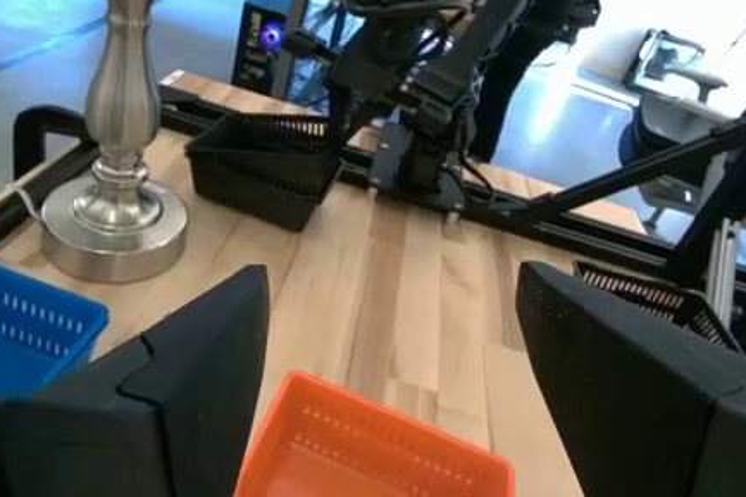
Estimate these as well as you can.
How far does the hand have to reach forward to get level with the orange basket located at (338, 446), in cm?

about 20.0 centimeters

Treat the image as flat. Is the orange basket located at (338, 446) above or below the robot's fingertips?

below

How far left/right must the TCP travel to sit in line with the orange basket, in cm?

1.3 centimeters left

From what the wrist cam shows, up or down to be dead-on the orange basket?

down

